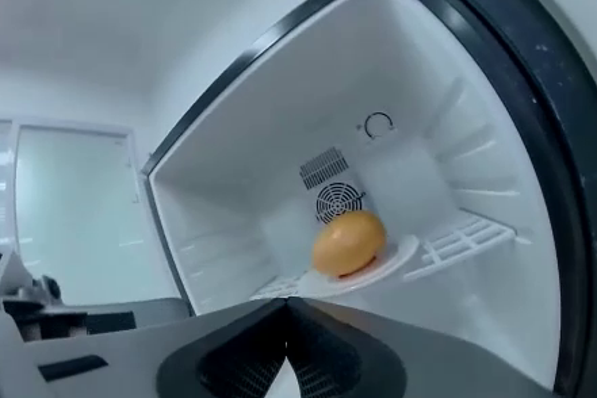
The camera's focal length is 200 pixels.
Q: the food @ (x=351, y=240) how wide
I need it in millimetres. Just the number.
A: 63
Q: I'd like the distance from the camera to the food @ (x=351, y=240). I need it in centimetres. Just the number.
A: 20.9
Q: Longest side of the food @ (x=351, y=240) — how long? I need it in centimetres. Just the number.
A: 8.9
